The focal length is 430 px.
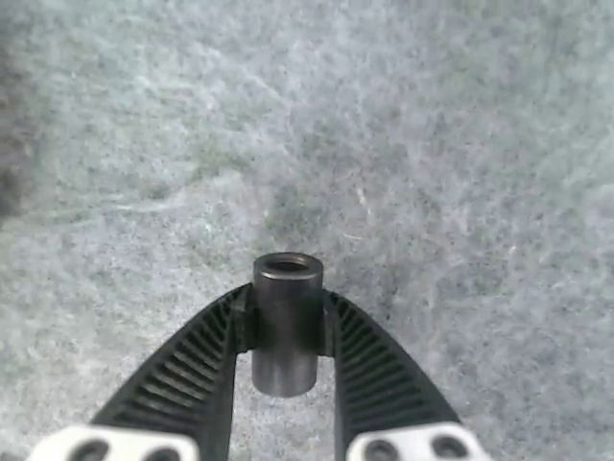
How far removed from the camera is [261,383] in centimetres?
11.8

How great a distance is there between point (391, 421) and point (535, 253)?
0.08 metres

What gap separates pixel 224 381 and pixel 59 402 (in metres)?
0.08

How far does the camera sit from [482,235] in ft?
0.42

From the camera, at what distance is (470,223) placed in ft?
0.42

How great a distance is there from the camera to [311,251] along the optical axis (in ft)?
0.43

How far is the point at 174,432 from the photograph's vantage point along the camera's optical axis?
0.245ft

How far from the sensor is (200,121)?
0.412 feet

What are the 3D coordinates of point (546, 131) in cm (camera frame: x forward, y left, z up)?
(12.2, -6.5, 2.8)

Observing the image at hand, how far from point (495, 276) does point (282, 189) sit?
69 mm

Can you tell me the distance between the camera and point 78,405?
0.454 ft

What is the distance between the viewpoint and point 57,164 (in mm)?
128

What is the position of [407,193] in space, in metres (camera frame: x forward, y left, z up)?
(0.127, -0.026, 0.011)

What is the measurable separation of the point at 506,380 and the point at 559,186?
61 millimetres

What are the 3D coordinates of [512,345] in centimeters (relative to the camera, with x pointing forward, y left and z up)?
(13.3, -6.0, -3.5)

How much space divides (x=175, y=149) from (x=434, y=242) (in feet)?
0.27

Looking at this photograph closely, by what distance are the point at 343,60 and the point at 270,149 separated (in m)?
0.03

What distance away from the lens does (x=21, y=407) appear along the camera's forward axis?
0.14 m
